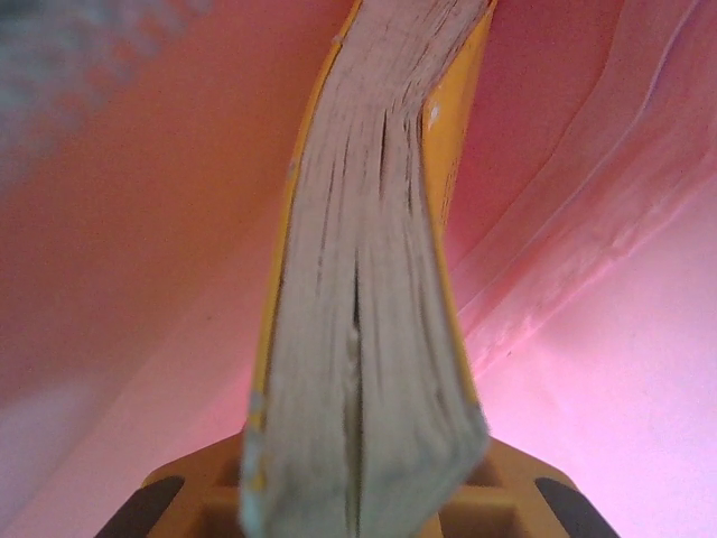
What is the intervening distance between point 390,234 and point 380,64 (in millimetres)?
37

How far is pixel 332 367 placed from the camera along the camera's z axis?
0.207ft

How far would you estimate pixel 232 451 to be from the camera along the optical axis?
0.07 metres

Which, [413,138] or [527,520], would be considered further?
[413,138]

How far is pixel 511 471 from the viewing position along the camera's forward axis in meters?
0.07

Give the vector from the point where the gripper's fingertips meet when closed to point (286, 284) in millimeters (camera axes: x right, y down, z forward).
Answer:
(-12, -33, -28)

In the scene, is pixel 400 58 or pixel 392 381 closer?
pixel 392 381

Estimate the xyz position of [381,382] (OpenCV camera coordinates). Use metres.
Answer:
(0.003, 0.016, 0.062)

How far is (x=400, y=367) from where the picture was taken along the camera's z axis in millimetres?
63

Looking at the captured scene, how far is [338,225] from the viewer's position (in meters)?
0.07

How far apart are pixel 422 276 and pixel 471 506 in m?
0.03

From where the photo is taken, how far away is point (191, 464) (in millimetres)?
66

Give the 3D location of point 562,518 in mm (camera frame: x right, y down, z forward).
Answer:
(25, 31, 54)

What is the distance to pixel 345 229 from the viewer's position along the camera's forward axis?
71 millimetres

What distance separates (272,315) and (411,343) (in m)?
0.02

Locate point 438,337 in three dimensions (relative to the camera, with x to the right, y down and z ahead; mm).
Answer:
(11, 10, 64)

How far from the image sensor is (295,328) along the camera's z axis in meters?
0.06

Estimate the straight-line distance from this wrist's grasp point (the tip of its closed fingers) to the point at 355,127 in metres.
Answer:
0.06

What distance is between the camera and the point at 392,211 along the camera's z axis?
0.07 meters

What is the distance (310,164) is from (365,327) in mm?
30
